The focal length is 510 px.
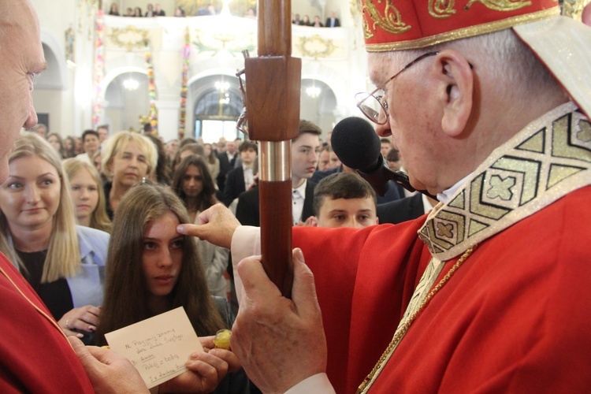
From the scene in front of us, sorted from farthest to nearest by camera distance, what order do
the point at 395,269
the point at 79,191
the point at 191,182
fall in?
the point at 191,182, the point at 79,191, the point at 395,269

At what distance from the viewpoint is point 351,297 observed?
146cm

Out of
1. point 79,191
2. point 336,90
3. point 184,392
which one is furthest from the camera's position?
point 336,90

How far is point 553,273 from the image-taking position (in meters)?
0.71

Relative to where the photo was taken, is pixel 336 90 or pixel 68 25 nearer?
pixel 68 25

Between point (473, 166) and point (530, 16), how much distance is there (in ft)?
0.89

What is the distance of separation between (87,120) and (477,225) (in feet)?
47.9

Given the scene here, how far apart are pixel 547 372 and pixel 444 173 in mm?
419

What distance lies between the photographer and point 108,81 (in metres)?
15.6

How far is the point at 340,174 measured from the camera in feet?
8.89

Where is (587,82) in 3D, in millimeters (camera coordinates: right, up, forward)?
(451, 177, 791)

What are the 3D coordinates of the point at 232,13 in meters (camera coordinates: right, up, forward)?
(-2.16, 6.32, 17.66)

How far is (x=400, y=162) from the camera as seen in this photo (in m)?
6.15

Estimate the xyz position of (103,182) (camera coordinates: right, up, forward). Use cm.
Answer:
(-143, 11, 382)

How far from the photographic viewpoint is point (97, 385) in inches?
43.1

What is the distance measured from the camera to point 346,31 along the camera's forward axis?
16.0 meters

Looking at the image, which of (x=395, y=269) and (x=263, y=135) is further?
(x=395, y=269)

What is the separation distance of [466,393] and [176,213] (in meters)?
1.46

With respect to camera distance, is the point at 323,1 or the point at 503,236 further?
the point at 323,1

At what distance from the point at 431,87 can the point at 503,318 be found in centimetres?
44

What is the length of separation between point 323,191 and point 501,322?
1956mm

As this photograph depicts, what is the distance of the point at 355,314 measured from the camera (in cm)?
135

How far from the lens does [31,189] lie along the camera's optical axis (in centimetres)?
211
